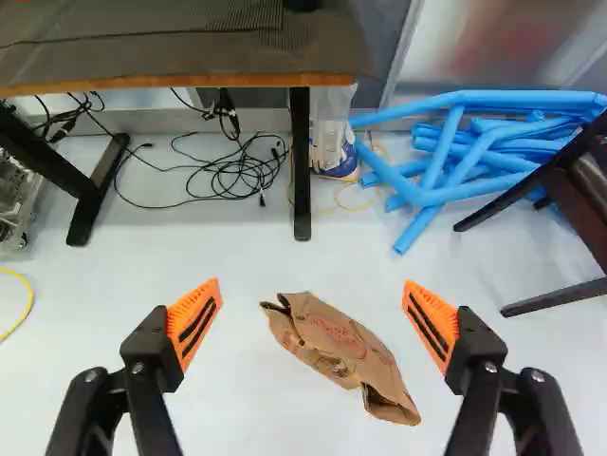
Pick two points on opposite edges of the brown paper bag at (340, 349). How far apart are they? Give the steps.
Physical size ≈ 33.3 cm
Endpoints: (283, 306), (415, 406)
Size in the image = sqrt((415 - 283)^2 + (406 - 306)^2) = 166 px
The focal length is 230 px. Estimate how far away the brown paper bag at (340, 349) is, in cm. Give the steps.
Depth = focal length * physical size / size in the image = 230 * 33.3 / 166 = 46.1 cm
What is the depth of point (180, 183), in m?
1.015
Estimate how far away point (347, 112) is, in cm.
81.8
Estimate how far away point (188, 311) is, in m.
0.136
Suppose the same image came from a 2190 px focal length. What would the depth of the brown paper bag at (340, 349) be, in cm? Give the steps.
Depth = focal length * physical size / size in the image = 2190 * 33.3 / 166 = 439.3 cm
